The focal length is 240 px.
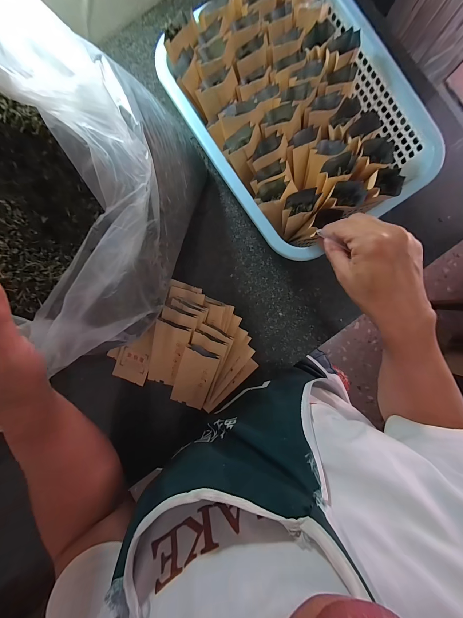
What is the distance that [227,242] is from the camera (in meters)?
0.388

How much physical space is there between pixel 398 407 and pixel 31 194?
0.508m

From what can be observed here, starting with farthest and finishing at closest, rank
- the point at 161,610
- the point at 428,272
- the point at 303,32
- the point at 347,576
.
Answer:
the point at 428,272
the point at 303,32
the point at 161,610
the point at 347,576

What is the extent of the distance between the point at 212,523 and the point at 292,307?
283 millimetres

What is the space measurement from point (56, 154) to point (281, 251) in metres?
0.262

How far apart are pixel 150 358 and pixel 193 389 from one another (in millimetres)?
80

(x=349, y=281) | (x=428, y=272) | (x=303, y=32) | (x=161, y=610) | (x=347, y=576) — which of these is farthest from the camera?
(x=428, y=272)

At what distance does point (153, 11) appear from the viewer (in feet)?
1.275

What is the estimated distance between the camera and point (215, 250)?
0.390m

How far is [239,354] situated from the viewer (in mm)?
368

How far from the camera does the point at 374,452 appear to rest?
0.663 feet

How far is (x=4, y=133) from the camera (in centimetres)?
23.5

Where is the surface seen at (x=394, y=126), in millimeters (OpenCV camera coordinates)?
(223, -249, 331)

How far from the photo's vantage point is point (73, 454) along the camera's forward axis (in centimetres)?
25.7

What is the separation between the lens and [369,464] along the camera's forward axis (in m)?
0.194

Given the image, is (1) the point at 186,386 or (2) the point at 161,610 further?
(1) the point at 186,386

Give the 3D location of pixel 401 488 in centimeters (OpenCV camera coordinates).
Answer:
(12.4, 13.1, 17.7)

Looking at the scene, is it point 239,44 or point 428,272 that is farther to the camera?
point 428,272

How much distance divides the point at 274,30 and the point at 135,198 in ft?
0.899

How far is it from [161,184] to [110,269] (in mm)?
105

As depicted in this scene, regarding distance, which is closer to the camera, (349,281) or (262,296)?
(349,281)

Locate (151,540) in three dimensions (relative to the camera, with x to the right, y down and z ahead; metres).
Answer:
(-0.069, 0.200, 0.209)

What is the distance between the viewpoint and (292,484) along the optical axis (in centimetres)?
19.0
